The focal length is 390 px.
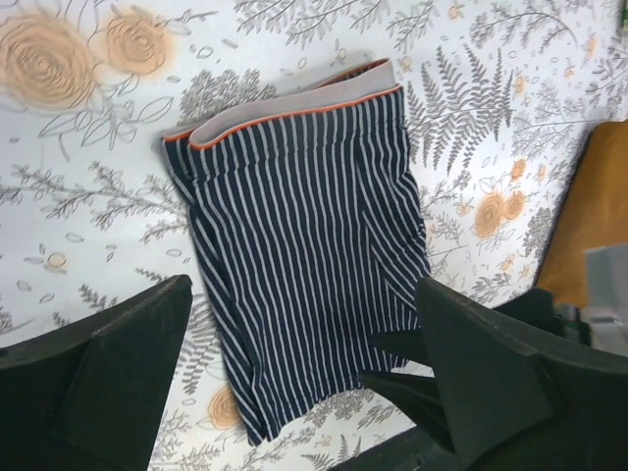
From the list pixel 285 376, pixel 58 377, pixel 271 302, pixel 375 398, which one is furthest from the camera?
pixel 375 398

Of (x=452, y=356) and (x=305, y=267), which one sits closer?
(x=452, y=356)

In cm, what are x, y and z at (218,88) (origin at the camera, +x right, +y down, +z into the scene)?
(-4.9, -8.3, 21.2)

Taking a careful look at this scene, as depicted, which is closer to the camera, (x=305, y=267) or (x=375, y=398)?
(x=305, y=267)

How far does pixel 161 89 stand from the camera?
197 millimetres

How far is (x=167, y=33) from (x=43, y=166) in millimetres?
88

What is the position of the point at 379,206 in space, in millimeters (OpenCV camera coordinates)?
(54, -24, 284)

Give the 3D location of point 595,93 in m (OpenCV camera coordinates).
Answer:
(0.315, -0.158, 0.414)

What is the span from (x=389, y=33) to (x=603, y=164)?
311 millimetres

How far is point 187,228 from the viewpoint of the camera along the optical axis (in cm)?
22.6

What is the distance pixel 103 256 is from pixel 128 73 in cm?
9.5

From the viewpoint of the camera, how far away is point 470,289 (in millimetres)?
399

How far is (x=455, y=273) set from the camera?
0.376 meters

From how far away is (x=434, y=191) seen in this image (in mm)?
326

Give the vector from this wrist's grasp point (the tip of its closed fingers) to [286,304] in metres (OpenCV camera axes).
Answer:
(-0.013, 0.028, 0.123)

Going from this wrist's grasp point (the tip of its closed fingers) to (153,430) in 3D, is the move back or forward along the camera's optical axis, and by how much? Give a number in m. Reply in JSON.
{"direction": "back", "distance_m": 0.033}

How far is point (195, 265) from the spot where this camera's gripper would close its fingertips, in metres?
0.108

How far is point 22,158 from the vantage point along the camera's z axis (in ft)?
0.576

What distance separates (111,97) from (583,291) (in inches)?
19.98

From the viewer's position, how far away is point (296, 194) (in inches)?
9.71

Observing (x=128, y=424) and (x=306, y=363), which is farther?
(x=306, y=363)

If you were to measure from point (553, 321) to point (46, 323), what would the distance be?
26.8 centimetres

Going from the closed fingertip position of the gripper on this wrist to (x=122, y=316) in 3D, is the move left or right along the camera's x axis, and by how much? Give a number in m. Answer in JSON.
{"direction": "left", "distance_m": 0.047}

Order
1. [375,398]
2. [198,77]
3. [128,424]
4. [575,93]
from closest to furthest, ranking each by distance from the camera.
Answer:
[128,424] < [198,77] < [375,398] < [575,93]

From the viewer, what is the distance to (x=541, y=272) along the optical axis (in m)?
0.463

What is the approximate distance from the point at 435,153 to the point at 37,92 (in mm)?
267

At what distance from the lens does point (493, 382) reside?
0.291 ft
